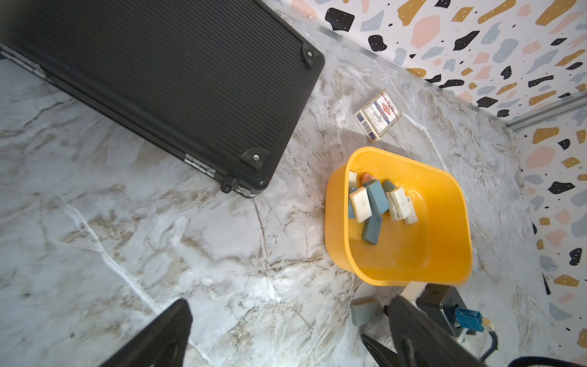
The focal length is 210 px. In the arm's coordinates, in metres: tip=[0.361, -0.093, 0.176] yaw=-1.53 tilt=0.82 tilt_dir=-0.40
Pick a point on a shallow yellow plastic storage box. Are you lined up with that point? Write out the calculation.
Shallow yellow plastic storage box: pixel (422, 251)
Going straight down, the gripper lands at: (233, 271)
Error right in the image ≈ 0.322 m
Error up in the image ≈ 0.017 m
Image right, in the arm's axes = (cos(yaw), sin(yaw)) = (cos(-1.53), sin(-1.53)) = (0.041, -0.999)
Image up, in the arm's axes = (-sin(yaw), cos(yaw)) = (0.999, 0.041)
Move = error right · image right + error up · image up = 0.322 · (0.041, -0.999) + 0.017 · (0.999, 0.041) = (0.030, -0.321) m
Target = tip + move = (0.361, -0.093) + (0.030, -0.321) = (0.391, -0.414) m
Length of the move = √(0.030² + (-0.321)²) = 0.322 m
Lined up (within 0.02 m)? 0.322 ≥ 0.02, so no
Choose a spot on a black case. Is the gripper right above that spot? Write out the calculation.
Black case: pixel (202, 74)
Going straight down, the gripper lands at: (233, 271)
Error right in the image ≈ -0.052 m
Error up in the image ≈ 0.183 m
Image right, in the arm's axes = (cos(yaw), sin(yaw)) = (cos(-1.53), sin(-1.53)) = (0.041, -0.999)
Image up, in the arm's axes = (-sin(yaw), cos(yaw)) = (0.999, 0.041)
Move = error right · image right + error up · image up = -0.052 · (0.041, -0.999) + 0.183 · (0.999, 0.041) = (0.181, 0.059) m
Target = tip + move = (0.361, -0.093) + (0.181, 0.059) = (0.542, -0.034) m
Length of the move = √(0.181² + 0.059²) = 0.190 m
Lined up (within 0.02 m)? 0.190 ≥ 0.02, so no
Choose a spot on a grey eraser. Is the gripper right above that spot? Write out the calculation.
Grey eraser: pixel (365, 310)
Going straight down, the gripper lands at: (233, 271)
Error right in the image ≈ 0.184 m
Error up in the image ≈ -0.056 m
Image right, in the arm's axes = (cos(yaw), sin(yaw)) = (cos(-1.53), sin(-1.53)) = (0.041, -0.999)
Image up, in the arm's axes = (-sin(yaw), cos(yaw)) = (0.999, 0.041)
Move = error right · image right + error up · image up = 0.184 · (0.041, -0.999) + (-0.056) · (0.999, 0.041) = (-0.048, -0.186) m
Target = tip + move = (0.361, -0.093) + (-0.048, -0.186) = (0.313, -0.279) m
Length of the move = √((-0.048)² + (-0.186)²) = 0.192 m
Lined up (within 0.02 m)? 0.192 ≥ 0.02, so no
